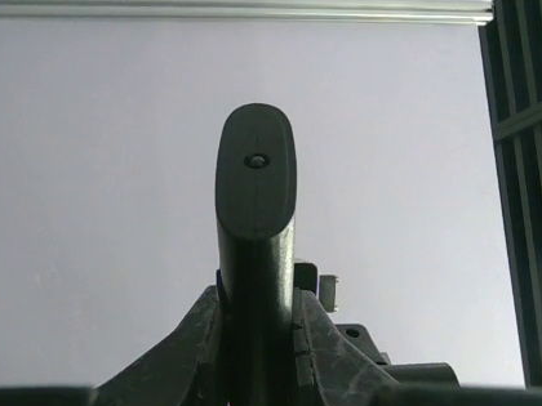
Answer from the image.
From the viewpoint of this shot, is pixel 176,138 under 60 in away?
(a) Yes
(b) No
a
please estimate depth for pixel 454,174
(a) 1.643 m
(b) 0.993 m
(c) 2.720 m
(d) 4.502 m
b
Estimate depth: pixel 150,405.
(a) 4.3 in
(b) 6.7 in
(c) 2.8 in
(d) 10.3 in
c
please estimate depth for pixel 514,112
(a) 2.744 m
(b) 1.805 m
a
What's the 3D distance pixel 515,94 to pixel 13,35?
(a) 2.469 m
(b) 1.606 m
a
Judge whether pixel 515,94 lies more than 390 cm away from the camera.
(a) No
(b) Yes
a
